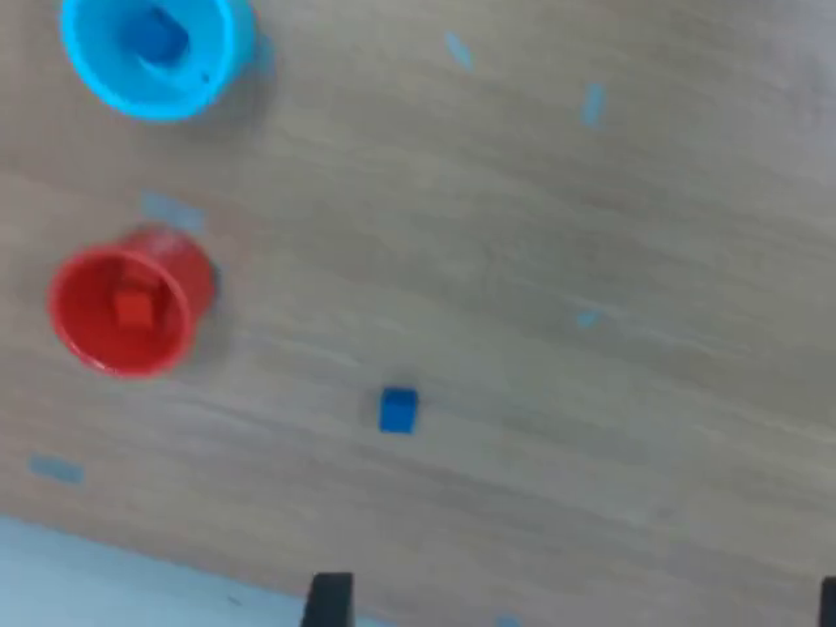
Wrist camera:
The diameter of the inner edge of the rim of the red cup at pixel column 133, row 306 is 9 cm.
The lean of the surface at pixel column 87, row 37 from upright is 4 deg.
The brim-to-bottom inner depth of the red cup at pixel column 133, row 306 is 7 cm.
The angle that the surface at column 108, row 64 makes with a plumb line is 3 deg.
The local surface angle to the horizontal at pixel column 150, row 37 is 3 deg.
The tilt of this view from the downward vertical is 24 deg.
